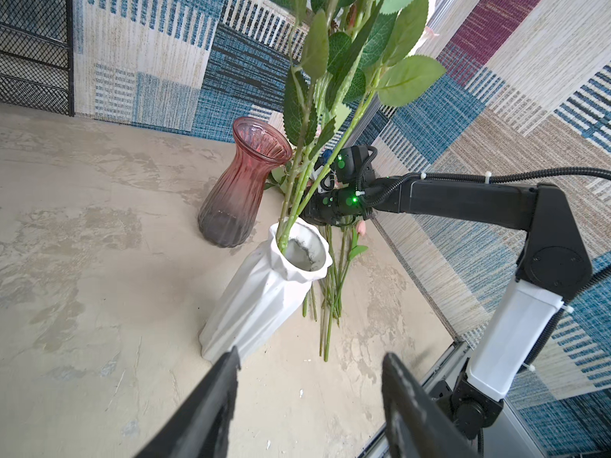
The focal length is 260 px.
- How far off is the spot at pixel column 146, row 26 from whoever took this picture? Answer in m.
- Roughly 0.484 metres
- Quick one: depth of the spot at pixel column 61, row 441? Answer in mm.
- Roughly 268 millimetres
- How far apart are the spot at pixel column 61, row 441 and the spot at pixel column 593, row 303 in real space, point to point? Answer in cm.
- Roughly 91.5 centimetres
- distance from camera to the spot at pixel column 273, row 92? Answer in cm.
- Roughly 71.3 centimetres
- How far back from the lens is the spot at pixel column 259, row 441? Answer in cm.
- Roughly 35.1 centimetres
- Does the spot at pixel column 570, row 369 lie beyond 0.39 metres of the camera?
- Yes
